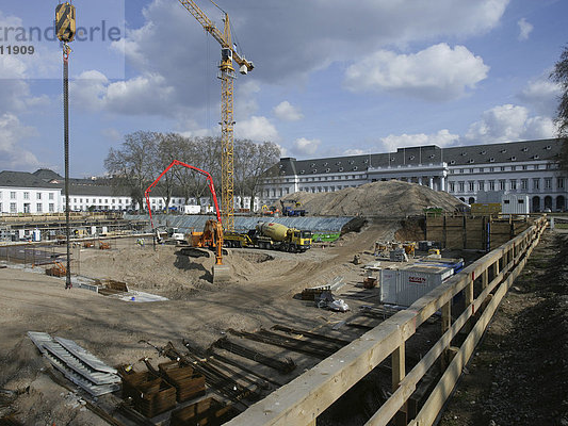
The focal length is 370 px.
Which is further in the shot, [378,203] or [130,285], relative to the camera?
[378,203]

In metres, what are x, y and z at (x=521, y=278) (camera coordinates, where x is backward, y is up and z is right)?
(-11.93, -2.13, 7.73)

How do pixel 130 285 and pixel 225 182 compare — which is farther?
pixel 225 182

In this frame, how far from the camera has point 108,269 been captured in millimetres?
26933

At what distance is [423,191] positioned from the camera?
55.0 metres

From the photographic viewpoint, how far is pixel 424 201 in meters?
51.6

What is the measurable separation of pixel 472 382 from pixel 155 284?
66.6 feet

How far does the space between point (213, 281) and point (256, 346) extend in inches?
444

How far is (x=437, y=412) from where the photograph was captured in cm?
394

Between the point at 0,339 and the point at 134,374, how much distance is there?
634cm

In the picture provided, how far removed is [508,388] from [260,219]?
48.6 metres

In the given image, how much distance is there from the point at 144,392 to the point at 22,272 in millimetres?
22357

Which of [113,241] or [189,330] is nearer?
[189,330]

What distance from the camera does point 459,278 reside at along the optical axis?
499 centimetres

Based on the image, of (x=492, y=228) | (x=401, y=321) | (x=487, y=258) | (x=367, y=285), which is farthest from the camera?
(x=492, y=228)

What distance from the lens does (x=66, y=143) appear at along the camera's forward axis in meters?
16.0

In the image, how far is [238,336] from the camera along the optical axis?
11.8 meters

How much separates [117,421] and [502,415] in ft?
22.5

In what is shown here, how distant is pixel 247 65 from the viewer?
5509cm

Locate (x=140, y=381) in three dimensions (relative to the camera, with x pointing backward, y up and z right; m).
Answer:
(-8.45, -3.90, -3.32)

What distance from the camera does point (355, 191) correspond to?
62363mm

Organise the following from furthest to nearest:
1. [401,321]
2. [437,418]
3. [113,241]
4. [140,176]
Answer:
[140,176]
[113,241]
[437,418]
[401,321]

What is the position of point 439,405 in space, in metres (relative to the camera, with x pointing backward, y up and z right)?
(-4.02, -2.11, 1.71)
